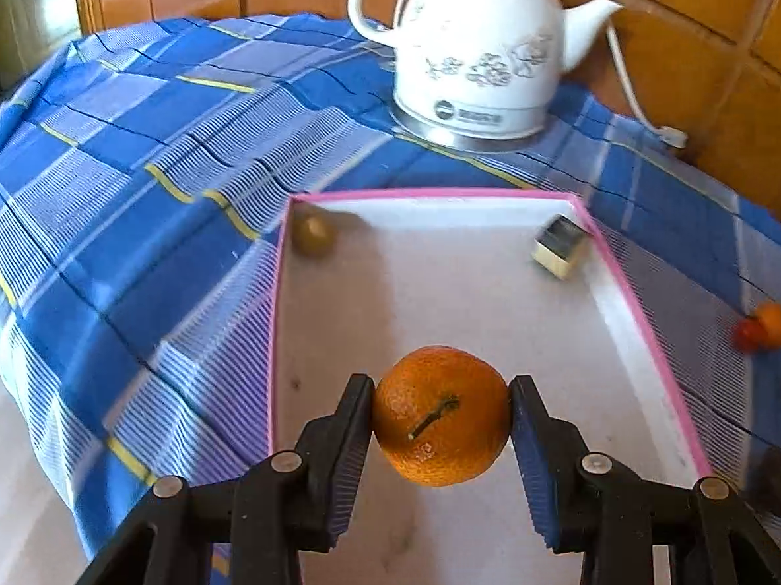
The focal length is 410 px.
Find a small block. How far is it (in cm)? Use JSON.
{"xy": [560, 246], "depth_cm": 23.1}
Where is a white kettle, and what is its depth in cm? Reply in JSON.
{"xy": [476, 42], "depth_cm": 26.7}
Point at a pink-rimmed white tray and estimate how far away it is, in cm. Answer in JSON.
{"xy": [640, 326], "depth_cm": 20.3}
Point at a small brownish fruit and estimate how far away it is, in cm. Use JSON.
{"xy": [313, 233], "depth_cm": 22.0}
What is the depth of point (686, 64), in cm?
35.7
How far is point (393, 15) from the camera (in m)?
0.487
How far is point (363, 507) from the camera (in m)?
0.151
